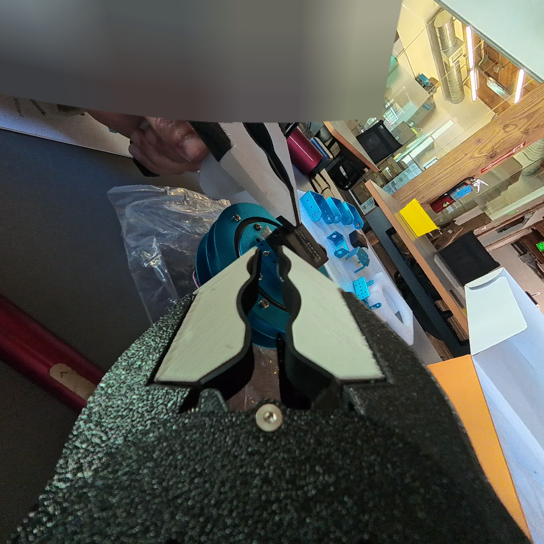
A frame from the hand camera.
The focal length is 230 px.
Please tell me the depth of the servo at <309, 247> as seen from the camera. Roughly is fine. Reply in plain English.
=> Roughly 17 centimetres.
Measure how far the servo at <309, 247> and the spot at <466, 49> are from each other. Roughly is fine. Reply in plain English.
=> Straight line: 507 centimetres.
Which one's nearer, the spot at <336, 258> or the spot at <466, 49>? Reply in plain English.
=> The nearer one is the spot at <336, 258>.
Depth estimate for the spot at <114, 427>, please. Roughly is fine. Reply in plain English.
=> The depth is 5 centimetres.
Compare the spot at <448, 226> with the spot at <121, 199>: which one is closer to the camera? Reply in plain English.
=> The spot at <121, 199> is nearer the lens.
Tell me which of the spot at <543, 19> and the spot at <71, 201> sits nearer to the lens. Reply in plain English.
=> Going with the spot at <71, 201>.
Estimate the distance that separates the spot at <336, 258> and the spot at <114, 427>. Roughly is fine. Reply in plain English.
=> Looks like 42 centimetres.
